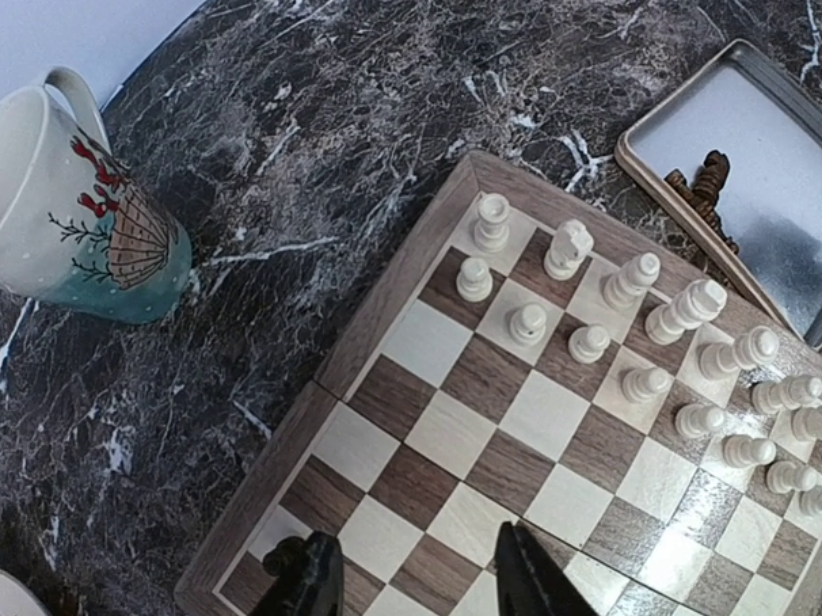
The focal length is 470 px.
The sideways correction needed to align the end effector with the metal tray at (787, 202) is 23.5 cm right.
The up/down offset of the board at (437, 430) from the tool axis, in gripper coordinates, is 4.3 cm down.
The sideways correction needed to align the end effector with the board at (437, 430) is 0.9 cm right.
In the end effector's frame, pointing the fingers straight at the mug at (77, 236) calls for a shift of 14.9 cm left and 4.5 cm up.
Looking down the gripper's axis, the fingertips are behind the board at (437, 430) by 9.4 cm.
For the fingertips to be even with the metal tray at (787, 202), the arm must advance 16.7 cm.
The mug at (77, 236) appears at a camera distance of 16.8 cm.
